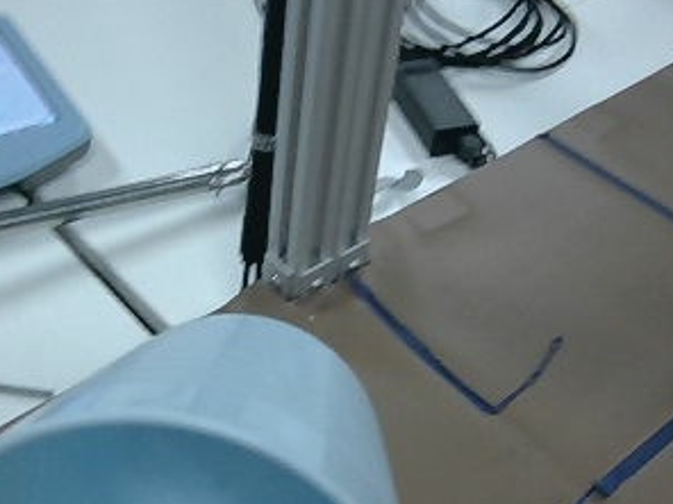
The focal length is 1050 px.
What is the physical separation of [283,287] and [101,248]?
0.21 metres

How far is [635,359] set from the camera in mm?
655

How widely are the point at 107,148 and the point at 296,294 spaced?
0.31m

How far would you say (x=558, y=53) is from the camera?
41.60 inches

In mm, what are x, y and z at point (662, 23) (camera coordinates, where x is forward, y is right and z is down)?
(1121, 347, -243)

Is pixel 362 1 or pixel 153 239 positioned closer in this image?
pixel 362 1

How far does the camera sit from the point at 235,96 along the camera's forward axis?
0.95 meters

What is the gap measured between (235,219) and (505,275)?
234 mm

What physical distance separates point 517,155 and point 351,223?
0.21 m

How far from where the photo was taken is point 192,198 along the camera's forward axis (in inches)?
33.12

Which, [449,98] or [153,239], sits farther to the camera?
[449,98]

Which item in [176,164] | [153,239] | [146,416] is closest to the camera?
[146,416]

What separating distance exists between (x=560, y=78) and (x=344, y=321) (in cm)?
48.0

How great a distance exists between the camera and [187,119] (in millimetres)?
919

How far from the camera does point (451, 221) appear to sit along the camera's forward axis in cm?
73.3

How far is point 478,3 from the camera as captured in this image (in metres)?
1.11

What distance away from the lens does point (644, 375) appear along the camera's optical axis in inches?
25.36

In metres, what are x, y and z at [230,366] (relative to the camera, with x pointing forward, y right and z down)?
(0.175, -0.018, 0.019)

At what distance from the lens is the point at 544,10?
1.11m

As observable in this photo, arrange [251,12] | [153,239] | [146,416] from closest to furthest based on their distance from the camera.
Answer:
[146,416]
[153,239]
[251,12]

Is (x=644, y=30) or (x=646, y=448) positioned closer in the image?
(x=646, y=448)

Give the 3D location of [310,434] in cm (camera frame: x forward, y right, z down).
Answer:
(15.6, -0.4, 2.7)
